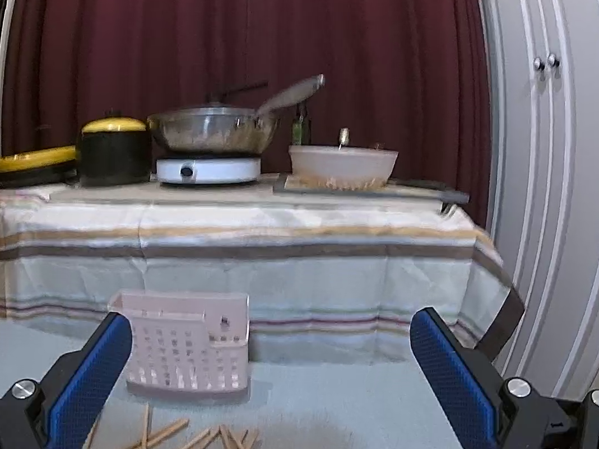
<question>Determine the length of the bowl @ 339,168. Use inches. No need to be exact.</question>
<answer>8 inches.</answer>
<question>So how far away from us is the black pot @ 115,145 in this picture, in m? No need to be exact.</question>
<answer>0.77 meters.</answer>
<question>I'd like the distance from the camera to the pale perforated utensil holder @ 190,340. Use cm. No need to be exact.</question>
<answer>40 centimeters.</answer>
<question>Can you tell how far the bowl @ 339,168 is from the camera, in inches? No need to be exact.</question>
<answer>25 inches.</answer>
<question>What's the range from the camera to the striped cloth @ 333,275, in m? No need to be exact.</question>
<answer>0.59 meters.</answer>
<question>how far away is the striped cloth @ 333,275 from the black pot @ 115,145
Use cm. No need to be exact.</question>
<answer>59 centimeters.</answer>
